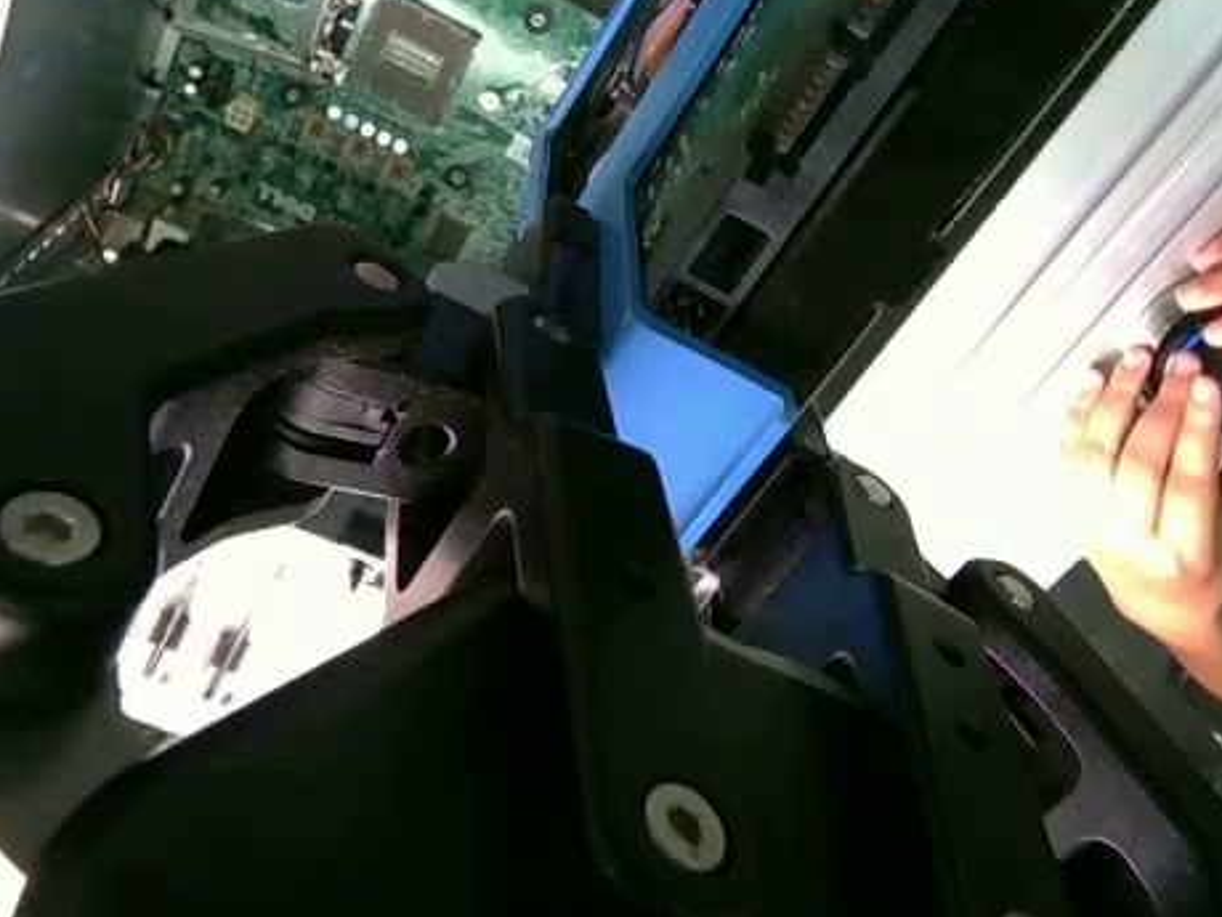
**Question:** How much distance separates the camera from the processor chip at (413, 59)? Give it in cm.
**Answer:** The depth is 42.0 cm.

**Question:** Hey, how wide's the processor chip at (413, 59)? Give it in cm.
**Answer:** Probably around 4.1 cm.

